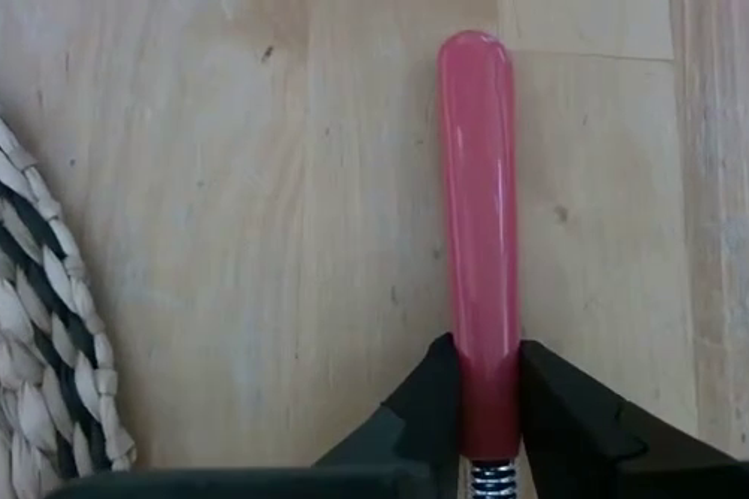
Query: How far should the jaws open to grab the handle? Tell me briefly.
Result: To grasp the handle, the gripper must open about 13 mm.
Query: camera to the handle distance pls
Tell me briefly.
Result: Measured from the camera, the handle is 99 mm away.
Query: How long is the handle at its longest point? Tell me briefly.
Result: End to end, the handle spans about 89 mm.
